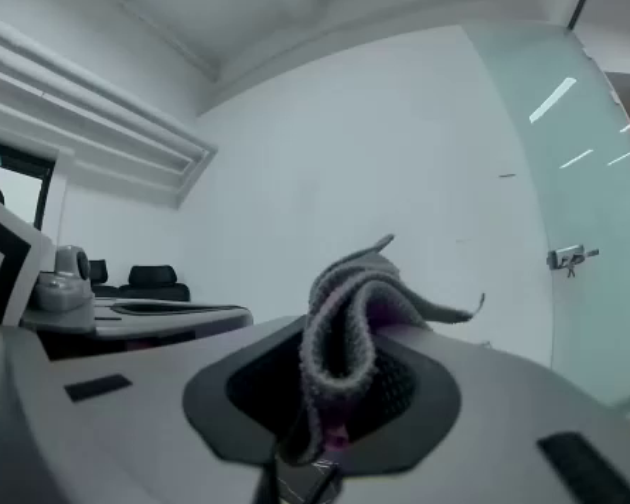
Behind the spot at pixel <443, 255>, at a greater camera distance, sits the spot at pixel <293, 217>, by 328 mm.
Behind the spot at pixel <480, 152>, at a greater camera distance, sits the spot at pixel <307, 153>, by 387 mm.
Behind the spot at pixel <330, 164>, at a greater camera distance, sits the spot at pixel <198, 153>, by 393 mm.
The distance from the spot at pixel <480, 152> to the spot at pixel <443, 255> is 545 mm.
Judging by eye, the spot at pixel <138, 105> is 803 mm from the camera.
The vector from the spot at pixel <138, 105> to the spot at pixel <330, 164> has a length of 1154 mm.
In the real scene, the spot at pixel <293, 217> and the spot at pixel <198, 153> are separated by 1067 mm, point to point.
